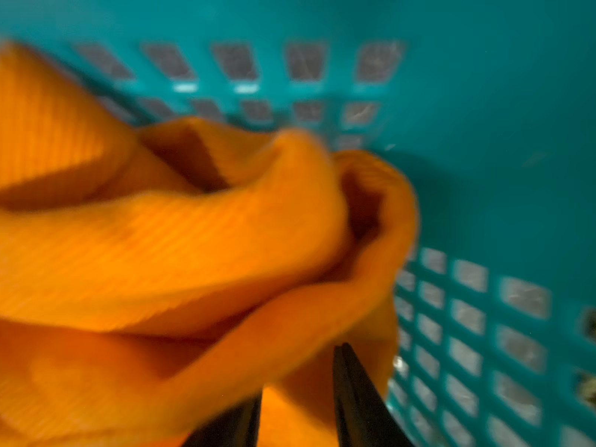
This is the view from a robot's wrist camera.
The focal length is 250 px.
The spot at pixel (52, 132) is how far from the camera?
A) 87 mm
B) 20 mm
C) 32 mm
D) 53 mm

D

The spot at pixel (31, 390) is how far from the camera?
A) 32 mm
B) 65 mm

B

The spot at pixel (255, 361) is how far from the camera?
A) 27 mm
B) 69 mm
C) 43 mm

B

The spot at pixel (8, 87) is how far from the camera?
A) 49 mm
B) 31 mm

A

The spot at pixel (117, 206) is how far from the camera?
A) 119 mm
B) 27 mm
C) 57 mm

C

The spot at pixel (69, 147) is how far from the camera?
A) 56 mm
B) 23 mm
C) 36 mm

A

